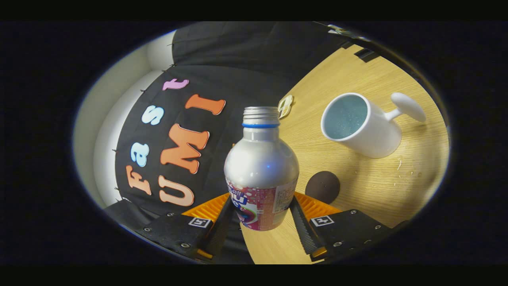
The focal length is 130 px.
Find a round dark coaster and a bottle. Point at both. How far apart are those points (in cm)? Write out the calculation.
Round dark coaster: pixel (323, 185), depth: about 19.3 cm
Bottle: pixel (262, 170), depth: about 8.9 cm
Gap across the image: about 12.3 cm
Depth gap = 19.3 - 8.9 = 10.4 cm
Total distance = sqrt(gap across the image^2 + depth gap^2) = sqrt(12.3^2 + 10.4^2) = 16.1 cm
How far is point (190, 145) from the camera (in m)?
0.697
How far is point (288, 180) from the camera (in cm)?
9.4
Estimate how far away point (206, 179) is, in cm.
71.4
